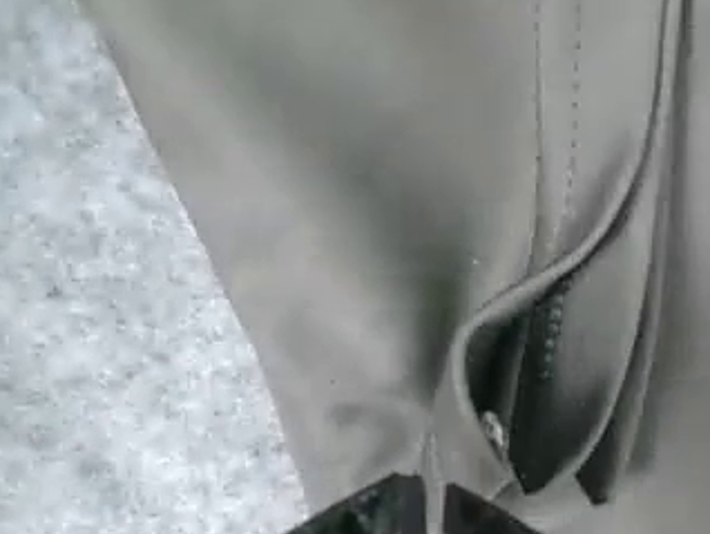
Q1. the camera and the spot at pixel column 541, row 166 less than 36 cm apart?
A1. yes

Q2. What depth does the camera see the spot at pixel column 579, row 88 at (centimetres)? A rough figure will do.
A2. 15 cm

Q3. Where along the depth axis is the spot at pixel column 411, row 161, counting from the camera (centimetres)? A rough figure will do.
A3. 16 cm

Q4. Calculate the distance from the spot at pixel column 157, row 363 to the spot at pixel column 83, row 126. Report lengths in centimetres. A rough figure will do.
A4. 4 cm

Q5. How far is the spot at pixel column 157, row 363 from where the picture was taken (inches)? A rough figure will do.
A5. 7 in

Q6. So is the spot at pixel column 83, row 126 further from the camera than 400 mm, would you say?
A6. no

